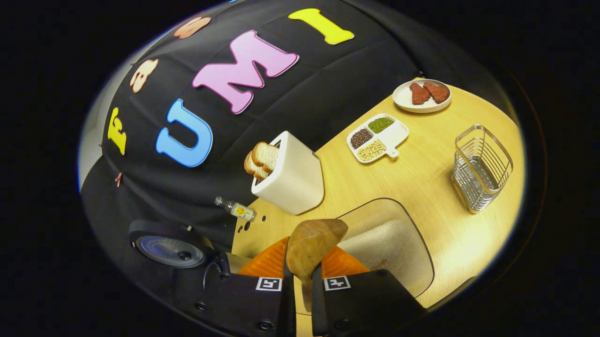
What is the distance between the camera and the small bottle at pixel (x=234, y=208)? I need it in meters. I'd say 0.529 meters.
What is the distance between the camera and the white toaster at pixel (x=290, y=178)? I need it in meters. I'd say 0.315 meters.
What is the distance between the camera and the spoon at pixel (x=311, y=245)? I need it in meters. I'd say 0.087 meters.
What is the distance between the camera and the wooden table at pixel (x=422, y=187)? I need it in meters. I'd say 0.209 meters.
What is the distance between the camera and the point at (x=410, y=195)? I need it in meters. I'd say 0.220 meters.
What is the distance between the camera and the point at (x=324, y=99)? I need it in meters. I'd say 0.514 meters.
